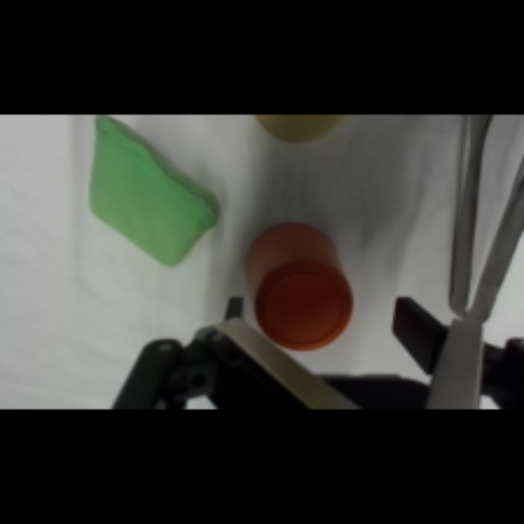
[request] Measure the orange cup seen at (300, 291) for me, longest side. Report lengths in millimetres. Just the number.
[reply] 90
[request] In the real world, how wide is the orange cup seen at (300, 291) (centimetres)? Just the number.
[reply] 5.4
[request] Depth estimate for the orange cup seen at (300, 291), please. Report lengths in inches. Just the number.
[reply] 6.6
